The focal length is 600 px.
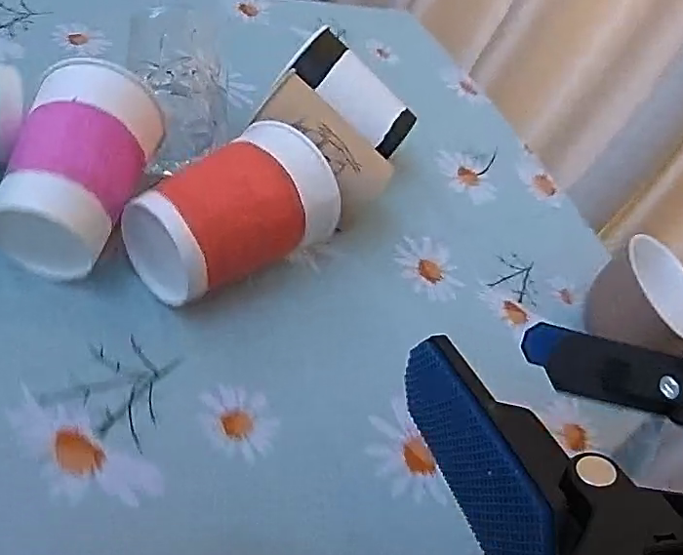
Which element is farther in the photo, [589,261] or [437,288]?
[589,261]

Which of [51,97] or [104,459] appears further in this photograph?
[51,97]

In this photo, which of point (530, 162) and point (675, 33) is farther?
point (675, 33)

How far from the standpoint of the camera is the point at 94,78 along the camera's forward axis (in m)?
0.259

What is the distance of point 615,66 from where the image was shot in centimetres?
92.9

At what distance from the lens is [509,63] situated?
109.1 centimetres

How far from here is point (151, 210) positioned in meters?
0.254

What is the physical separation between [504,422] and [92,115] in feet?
0.763

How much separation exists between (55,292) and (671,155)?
0.931 m

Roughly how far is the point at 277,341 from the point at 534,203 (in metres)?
0.315

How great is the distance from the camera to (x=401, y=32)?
2.039 ft

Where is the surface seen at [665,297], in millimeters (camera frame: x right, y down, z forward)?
(278, 28, 458)

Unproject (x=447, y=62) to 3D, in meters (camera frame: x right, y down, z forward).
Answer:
(0.125, -0.227, 0.629)

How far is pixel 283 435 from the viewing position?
0.282 metres

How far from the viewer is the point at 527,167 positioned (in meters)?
0.563

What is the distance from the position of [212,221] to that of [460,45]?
105.4 cm

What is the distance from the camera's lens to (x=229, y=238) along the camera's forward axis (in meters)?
0.268
